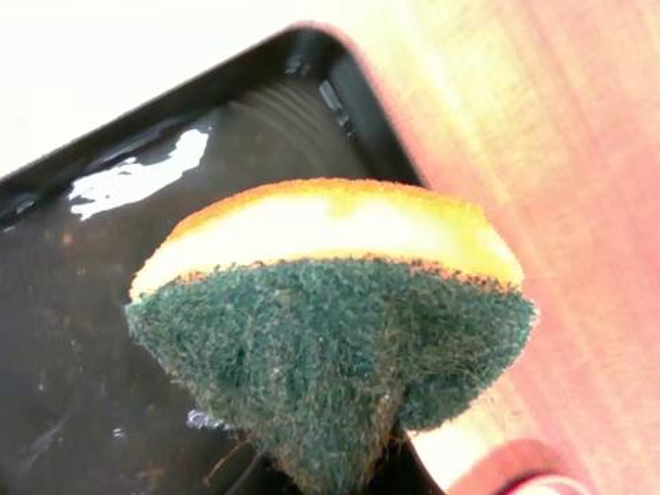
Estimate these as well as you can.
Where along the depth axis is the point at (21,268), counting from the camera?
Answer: 208 millimetres
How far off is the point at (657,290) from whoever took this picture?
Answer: 329 millimetres
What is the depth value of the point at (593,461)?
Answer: 316 millimetres
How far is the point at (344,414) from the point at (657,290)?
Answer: 357 millimetres
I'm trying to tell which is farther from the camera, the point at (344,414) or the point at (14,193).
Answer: the point at (14,193)
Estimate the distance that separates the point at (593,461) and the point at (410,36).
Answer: 320 millimetres
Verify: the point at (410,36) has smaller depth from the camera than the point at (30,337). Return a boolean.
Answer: false
